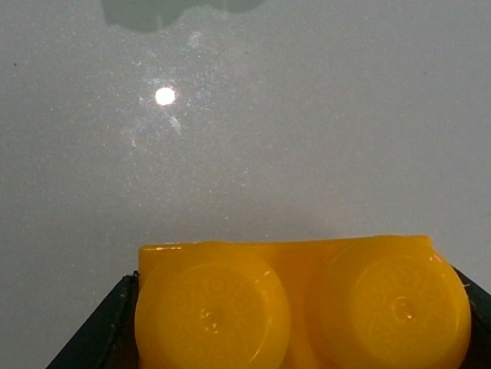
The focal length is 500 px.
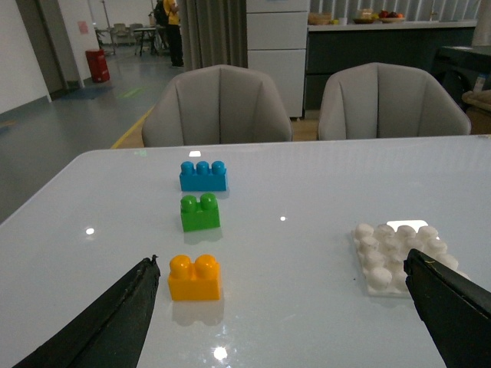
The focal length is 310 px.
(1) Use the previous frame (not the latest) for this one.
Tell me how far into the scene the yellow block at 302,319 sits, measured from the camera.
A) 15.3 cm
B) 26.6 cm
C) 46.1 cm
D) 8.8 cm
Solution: D
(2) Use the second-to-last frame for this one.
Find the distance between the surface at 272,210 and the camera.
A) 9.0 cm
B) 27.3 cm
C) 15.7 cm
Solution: C
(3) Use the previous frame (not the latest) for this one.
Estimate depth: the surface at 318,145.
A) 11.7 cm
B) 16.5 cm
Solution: B
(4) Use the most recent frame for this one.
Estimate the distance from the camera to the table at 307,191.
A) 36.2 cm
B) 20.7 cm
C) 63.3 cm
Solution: C
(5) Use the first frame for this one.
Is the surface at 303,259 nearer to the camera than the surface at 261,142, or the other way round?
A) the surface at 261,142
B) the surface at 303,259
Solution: B
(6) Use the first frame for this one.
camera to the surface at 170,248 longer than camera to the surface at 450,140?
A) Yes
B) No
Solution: B
